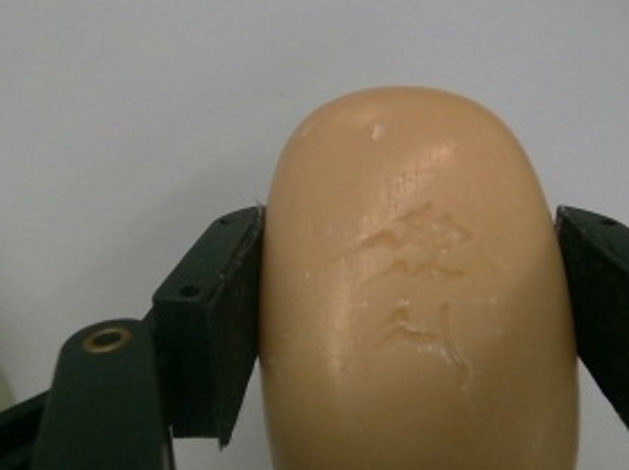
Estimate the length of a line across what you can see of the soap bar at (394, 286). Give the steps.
True size ≈ 5.3 cm
Opposite edges: (262, 286), (564, 286)
Size in the image = 564 - 262 = 302 px
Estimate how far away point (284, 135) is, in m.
0.194
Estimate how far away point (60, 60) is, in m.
0.206
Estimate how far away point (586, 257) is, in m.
0.085
